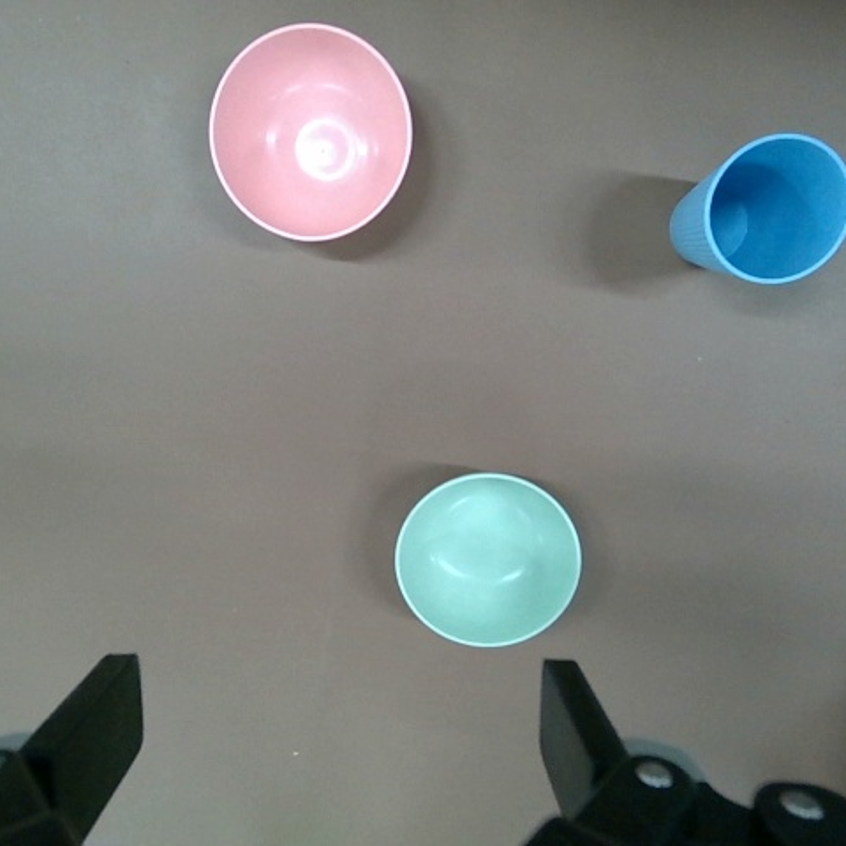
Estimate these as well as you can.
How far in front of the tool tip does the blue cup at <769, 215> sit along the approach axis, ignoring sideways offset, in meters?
0.315 meters
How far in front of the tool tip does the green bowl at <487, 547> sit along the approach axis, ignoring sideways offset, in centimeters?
37.6 centimeters
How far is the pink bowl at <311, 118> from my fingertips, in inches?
17.0 inches
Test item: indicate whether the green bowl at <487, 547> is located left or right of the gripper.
Right
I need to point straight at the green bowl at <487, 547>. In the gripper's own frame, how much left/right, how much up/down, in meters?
Right by 0.091 meters / down by 0.082 meters
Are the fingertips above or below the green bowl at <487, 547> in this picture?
Below
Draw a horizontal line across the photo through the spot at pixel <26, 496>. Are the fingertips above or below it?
Below
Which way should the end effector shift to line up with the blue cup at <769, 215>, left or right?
Right
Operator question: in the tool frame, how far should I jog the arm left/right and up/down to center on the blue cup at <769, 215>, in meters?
Right by 0.270 meters / up by 0.167 meters
